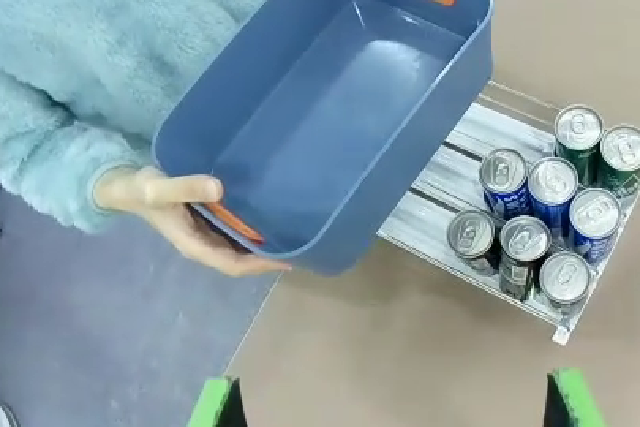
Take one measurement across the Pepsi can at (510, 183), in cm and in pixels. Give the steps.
Actual size ≈ 4.6 cm
Endpoints: (483, 185), (527, 182)
Size in the image = √((527 - 483)² + (185 - 182)²) = 44 px
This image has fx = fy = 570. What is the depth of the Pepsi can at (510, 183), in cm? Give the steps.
Distance = focal length × actual size / size in the image = 570 × 4.6 / 44 = 59.6 cm
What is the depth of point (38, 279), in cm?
208.5
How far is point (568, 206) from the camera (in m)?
0.567
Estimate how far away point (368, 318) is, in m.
0.720
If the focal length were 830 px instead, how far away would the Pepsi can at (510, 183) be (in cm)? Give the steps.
Distance = focal length × actual size / size in the image = 830 × 4.6 / 44 = 86.8 cm
